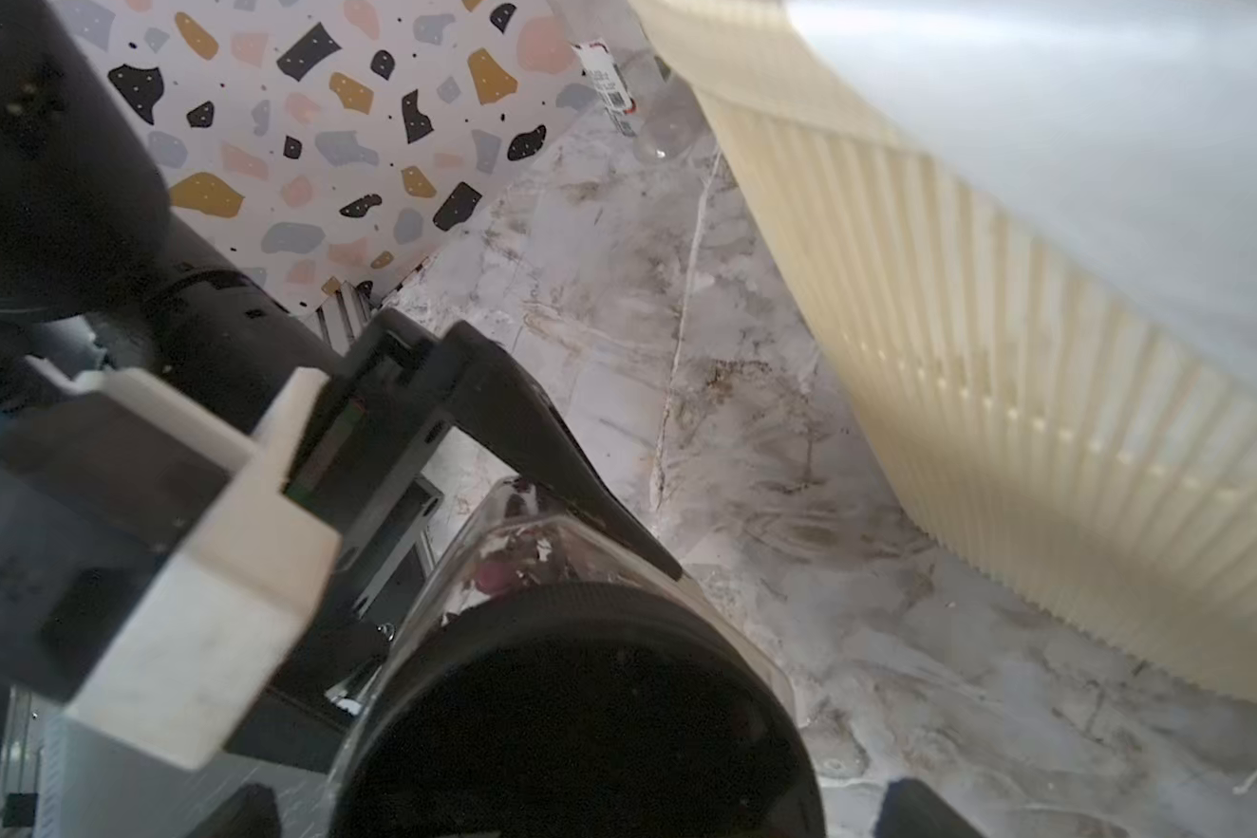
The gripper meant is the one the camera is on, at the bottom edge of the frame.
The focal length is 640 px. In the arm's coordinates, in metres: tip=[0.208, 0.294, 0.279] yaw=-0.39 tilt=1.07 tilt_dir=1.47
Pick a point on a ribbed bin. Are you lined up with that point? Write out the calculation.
Ribbed bin: pixel (1072, 450)
Where the gripper would land, going straight down: (607, 819)
Offset right in the picture ≈ 0.088 m
Offset up in the picture ≈ 0.069 m
Picture right, in the arm's axes = (cos(yaw), sin(yaw)) = (cos(-0.39), sin(-0.39)) = (0.925, -0.380)
Picture up, in the arm's axes = (-sin(yaw), cos(yaw)) = (0.380, 0.925)
Move = offset right · picture right + offset up · picture up = 0.088 · (0.925, -0.380) + 0.069 · (0.380, 0.925) = (0.108, 0.030) m
New position = tip + move = (0.208, 0.294) + (0.108, 0.030) = (0.316, 0.324) m
Length of the move = √(0.108² + 0.030²) = 0.112 m
Lined up (within 0.02 m)? 0.112 ≥ 0.02, so no
